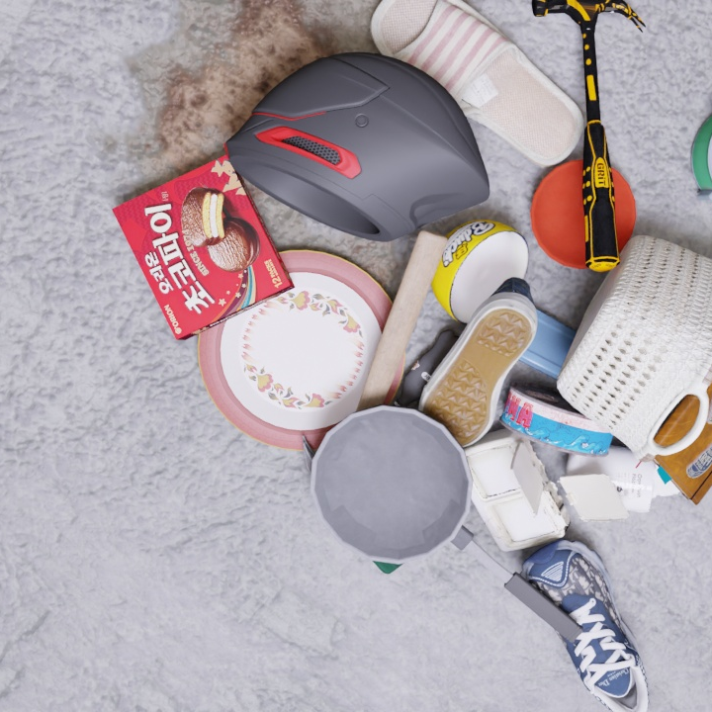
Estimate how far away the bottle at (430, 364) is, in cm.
104.6
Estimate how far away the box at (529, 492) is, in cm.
102.8
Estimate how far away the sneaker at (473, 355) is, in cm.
100.4
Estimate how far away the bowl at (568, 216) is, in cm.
103.6
